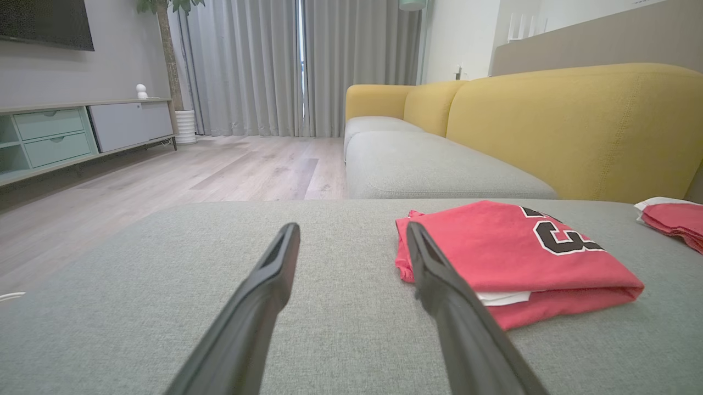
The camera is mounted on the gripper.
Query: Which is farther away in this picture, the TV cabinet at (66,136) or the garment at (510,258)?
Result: the TV cabinet
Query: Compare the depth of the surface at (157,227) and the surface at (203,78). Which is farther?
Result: the surface at (203,78)
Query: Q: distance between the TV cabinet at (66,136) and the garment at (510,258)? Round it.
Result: approximately 231 centimetres
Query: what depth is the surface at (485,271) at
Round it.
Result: approximately 25 centimetres
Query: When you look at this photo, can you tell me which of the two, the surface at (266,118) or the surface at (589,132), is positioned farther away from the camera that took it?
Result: the surface at (266,118)
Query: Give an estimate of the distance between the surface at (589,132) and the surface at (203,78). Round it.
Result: approximately 397 centimetres
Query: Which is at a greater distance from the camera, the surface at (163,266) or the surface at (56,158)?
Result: the surface at (56,158)
